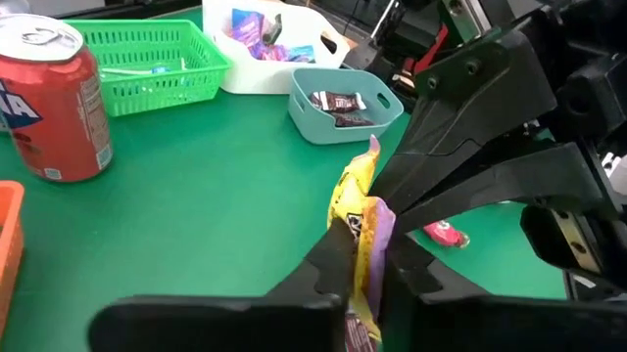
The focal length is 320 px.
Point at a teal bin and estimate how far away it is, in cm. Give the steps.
Position in the image: (312, 79)
Edge pixels: (288, 106), (402, 106)
Size in pixels = 402 - 288 = 114 px
Physical size ≈ 16.3 cm
Depth = focal length · physical size / size in pixels = 320 · 16.3 / 114 = 45.8 cm
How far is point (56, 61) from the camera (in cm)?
20.6
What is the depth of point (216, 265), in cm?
27.5
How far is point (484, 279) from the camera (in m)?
0.368
